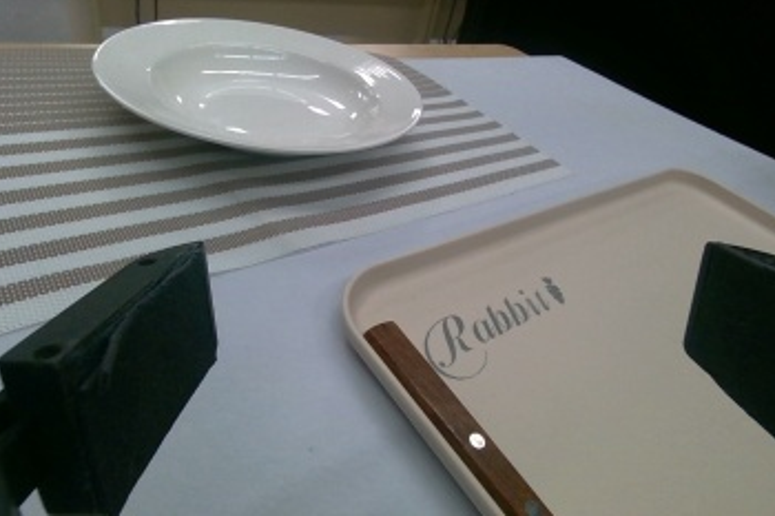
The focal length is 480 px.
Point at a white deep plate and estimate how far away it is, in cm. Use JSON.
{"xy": [255, 87], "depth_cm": 36.4}
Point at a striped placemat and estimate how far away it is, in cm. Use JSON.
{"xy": [74, 189], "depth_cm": 24.2}
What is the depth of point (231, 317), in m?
0.20
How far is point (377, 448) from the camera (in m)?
0.17
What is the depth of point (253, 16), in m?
1.52
